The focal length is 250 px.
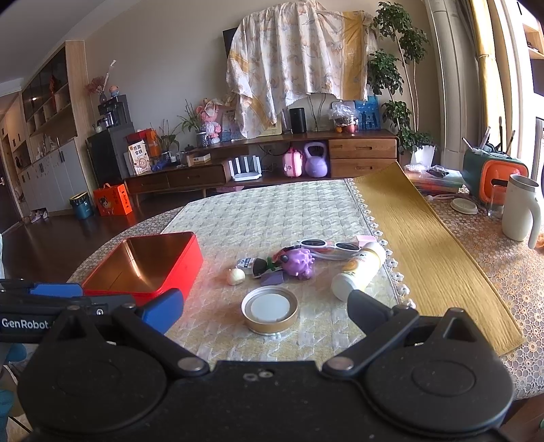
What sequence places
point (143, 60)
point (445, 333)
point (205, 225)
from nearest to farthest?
point (445, 333) < point (205, 225) < point (143, 60)

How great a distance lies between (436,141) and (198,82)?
2.043 meters

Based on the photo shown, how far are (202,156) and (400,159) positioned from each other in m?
1.558

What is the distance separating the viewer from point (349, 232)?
0.498 metres

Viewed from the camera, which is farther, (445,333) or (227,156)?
(227,156)

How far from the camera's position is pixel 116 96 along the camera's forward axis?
2.047 meters

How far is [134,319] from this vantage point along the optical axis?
75 millimetres

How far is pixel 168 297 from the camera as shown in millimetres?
111

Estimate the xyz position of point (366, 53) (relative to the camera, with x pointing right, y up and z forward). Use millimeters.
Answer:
(719, 1299, 1399)

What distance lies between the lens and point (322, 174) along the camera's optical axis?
1787 mm

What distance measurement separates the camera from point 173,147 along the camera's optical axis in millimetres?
2297

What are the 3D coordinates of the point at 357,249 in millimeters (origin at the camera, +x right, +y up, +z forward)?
(154, -28, 414)

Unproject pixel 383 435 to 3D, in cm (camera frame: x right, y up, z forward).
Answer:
(2.2, -3.9, 3.3)

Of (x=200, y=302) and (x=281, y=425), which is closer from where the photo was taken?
(x=281, y=425)

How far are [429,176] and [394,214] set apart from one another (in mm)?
213

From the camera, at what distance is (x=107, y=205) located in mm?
2272

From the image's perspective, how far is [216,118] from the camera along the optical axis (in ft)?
6.687

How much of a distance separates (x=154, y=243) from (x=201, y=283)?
15.0 cm

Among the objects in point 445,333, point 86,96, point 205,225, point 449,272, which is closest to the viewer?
point 445,333

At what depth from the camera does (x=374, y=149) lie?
5.198 feet

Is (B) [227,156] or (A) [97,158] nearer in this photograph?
(B) [227,156]

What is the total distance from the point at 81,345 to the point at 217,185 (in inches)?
81.23

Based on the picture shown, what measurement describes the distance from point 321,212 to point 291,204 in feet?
0.325
